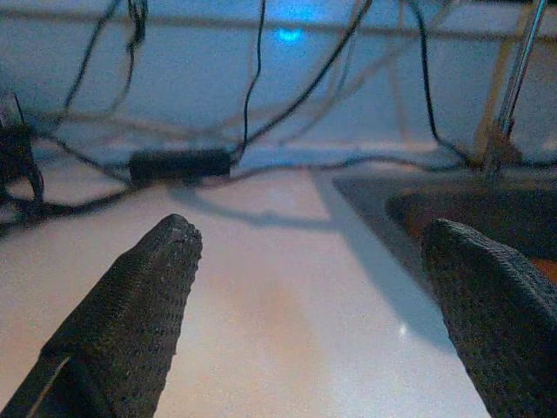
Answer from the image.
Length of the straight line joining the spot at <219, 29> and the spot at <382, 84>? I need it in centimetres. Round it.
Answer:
The estimated distance from the spot at <382, 84> to the spot at <219, 29> is 24 centimetres.
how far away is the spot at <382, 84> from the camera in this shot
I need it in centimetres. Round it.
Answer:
The camera is separated from the spot at <382, 84> by 50 centimetres.
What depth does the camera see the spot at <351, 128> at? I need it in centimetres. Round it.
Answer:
Measured from the camera, the spot at <351, 128> is 53 centimetres away.
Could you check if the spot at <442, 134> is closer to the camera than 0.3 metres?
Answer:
No
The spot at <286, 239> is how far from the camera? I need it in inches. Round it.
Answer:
From where the picture was taken, the spot at <286, 239> is about 13 inches away.
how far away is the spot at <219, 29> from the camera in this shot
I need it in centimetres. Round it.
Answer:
Relative to the camera, the spot at <219, 29> sits at a depth of 45 centimetres.
